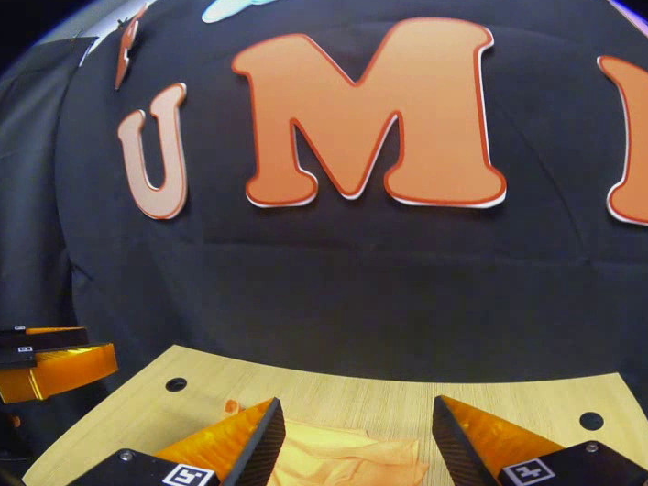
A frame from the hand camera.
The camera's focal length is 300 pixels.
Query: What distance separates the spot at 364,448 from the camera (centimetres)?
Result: I'd estimate 31.8 centimetres.
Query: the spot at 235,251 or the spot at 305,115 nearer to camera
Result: The spot at 305,115, by the look of it.
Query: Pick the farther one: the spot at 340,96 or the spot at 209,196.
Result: I'd go with the spot at 209,196.
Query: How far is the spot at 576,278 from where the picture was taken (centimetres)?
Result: Somewhere near 29.7 centimetres.
